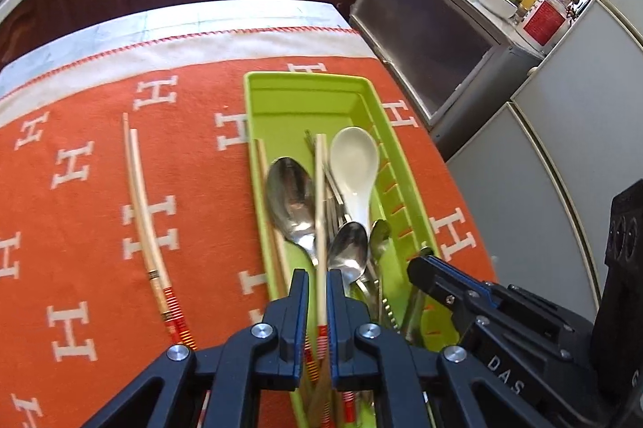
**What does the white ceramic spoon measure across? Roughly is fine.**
roughly 3 cm

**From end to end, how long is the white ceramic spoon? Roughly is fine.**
roughly 7 cm

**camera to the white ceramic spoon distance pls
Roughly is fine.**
roughly 23 cm

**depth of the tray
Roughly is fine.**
roughly 25 cm

